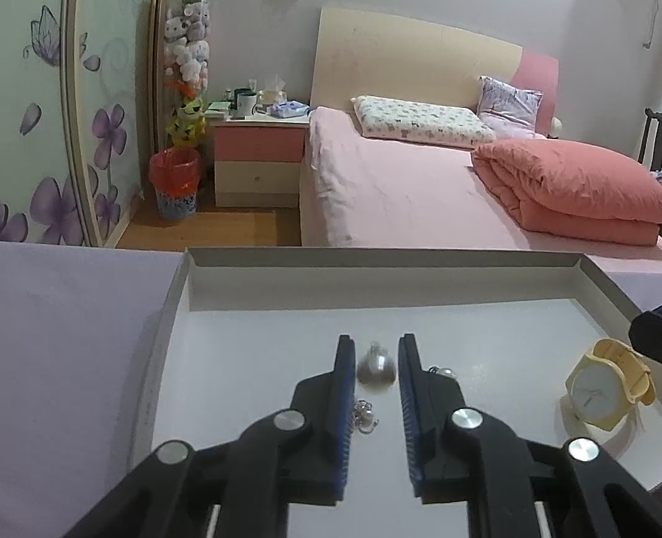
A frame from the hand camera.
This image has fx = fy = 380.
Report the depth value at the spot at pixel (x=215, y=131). 64.7 inches
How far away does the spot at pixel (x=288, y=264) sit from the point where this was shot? 9.8 inches
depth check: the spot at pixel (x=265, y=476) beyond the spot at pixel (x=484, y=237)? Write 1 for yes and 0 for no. 0
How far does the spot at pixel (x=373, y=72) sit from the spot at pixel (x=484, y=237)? 48.7 inches
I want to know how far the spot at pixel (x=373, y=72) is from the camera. 70.1 inches
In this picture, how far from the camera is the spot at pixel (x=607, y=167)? 38.9 inches
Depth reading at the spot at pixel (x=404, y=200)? 44.2 inches
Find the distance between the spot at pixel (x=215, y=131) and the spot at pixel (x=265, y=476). 71.0 inches
